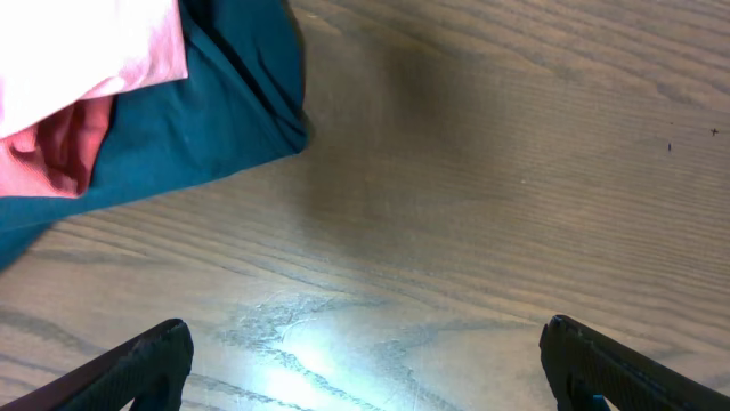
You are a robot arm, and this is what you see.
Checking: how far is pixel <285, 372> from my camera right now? 24.5 cm
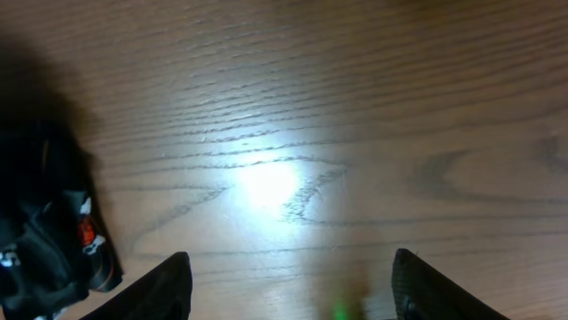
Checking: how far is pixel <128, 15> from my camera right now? 17.0 cm
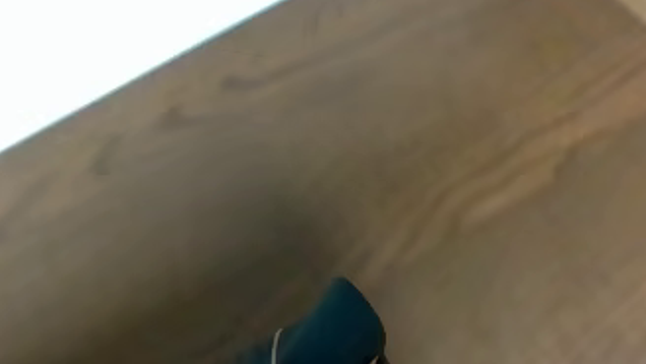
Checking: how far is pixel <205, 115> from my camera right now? 68.5 cm
